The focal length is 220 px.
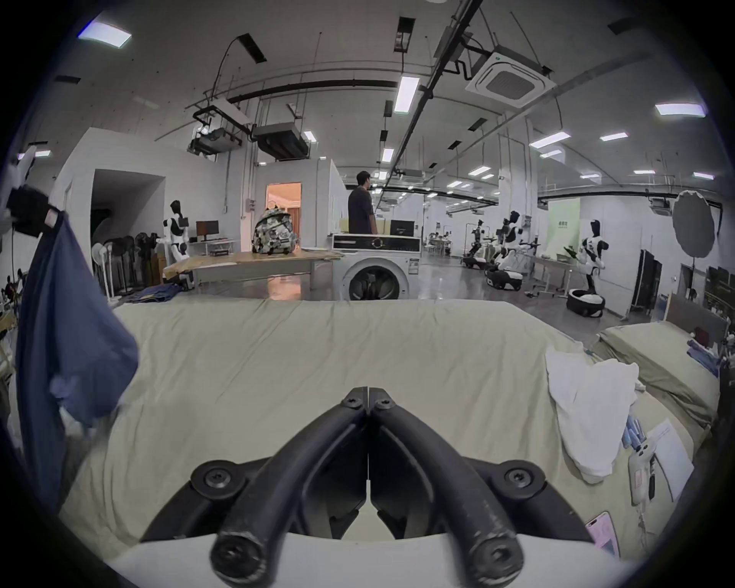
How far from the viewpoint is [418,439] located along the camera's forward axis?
69mm

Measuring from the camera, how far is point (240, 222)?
5241 millimetres

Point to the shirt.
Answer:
(64, 339)

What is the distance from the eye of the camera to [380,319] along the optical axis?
0.74 metres

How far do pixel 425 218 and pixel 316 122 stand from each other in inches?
210.63

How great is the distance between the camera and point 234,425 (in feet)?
0.91

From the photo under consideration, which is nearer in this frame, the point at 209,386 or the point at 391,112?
the point at 209,386

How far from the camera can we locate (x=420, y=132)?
6760 mm

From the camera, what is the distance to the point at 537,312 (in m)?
2.54

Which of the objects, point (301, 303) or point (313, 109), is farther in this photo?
point (313, 109)

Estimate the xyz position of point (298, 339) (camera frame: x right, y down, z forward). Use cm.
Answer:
(-19.2, 12.6, 58.1)

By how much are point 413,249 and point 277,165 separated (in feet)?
20.36

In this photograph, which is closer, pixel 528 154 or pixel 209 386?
pixel 209 386

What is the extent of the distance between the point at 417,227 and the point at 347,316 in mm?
7440

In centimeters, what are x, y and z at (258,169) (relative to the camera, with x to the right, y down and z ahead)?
(-332.8, -381.6, 544.0)

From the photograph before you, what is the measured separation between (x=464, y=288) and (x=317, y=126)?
7.43 m

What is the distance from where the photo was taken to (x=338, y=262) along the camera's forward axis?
4.648 feet

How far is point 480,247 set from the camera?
6267mm
